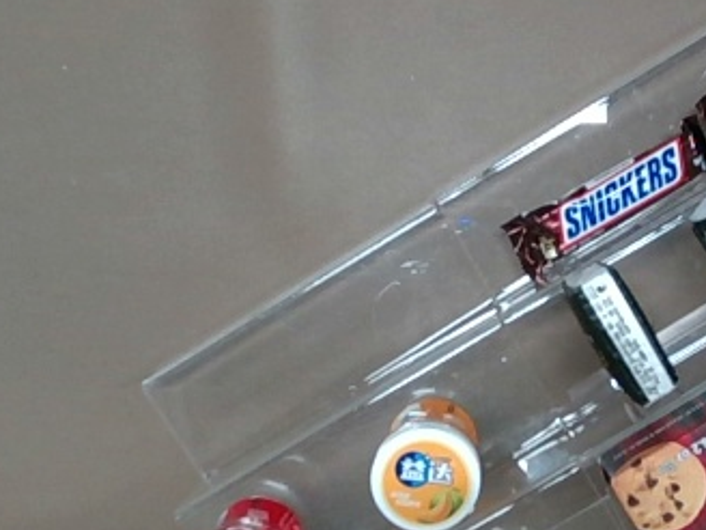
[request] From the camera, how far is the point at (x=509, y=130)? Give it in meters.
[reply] 0.571 m
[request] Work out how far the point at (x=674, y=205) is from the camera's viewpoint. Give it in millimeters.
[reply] 437 mm
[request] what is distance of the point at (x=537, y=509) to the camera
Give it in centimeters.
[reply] 47.1 cm
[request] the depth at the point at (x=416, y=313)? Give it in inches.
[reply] 22.9 in
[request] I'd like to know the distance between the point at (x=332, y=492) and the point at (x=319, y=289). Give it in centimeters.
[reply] 13.9 cm
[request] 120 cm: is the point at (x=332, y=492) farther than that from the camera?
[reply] no
